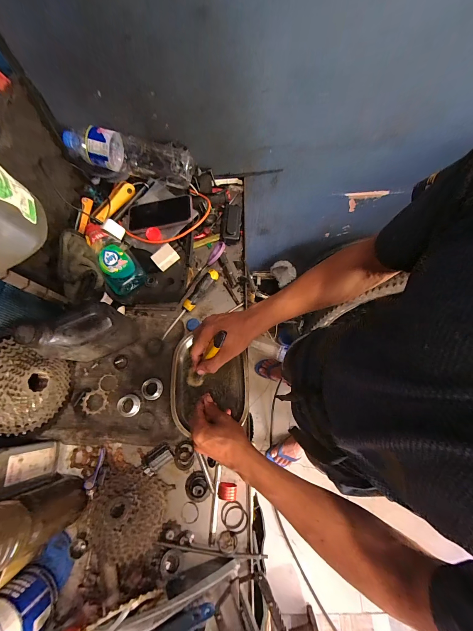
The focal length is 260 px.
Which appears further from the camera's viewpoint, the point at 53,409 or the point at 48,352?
the point at 53,409

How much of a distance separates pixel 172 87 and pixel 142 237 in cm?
30.5

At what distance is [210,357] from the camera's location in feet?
1.44

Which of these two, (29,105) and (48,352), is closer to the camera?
(48,352)

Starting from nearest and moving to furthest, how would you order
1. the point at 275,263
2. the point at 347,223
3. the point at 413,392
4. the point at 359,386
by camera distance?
the point at 413,392
the point at 359,386
the point at 347,223
the point at 275,263

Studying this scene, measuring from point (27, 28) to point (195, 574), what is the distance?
1017 millimetres

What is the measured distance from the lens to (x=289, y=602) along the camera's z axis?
1.06m

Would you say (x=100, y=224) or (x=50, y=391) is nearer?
(x=50, y=391)

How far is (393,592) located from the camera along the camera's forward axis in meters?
0.27

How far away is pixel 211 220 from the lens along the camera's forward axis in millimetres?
672

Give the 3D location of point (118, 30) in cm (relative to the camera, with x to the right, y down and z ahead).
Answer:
(-20.3, -49.2, 45.3)

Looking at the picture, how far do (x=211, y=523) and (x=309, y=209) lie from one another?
865mm

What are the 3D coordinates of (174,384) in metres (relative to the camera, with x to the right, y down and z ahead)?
(-0.129, 0.144, 0.542)

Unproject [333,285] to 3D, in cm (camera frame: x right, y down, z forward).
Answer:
(15.9, -4.9, 42.1)

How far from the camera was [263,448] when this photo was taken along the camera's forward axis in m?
1.25

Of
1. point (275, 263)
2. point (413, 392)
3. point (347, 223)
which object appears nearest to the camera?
point (413, 392)

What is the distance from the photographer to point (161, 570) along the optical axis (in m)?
0.43

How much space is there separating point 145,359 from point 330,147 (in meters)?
0.69

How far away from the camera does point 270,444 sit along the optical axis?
1.25 meters

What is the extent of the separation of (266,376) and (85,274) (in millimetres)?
1022

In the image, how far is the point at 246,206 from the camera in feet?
2.69

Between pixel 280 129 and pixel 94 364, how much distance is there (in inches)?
26.86

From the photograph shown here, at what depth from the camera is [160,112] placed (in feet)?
1.93
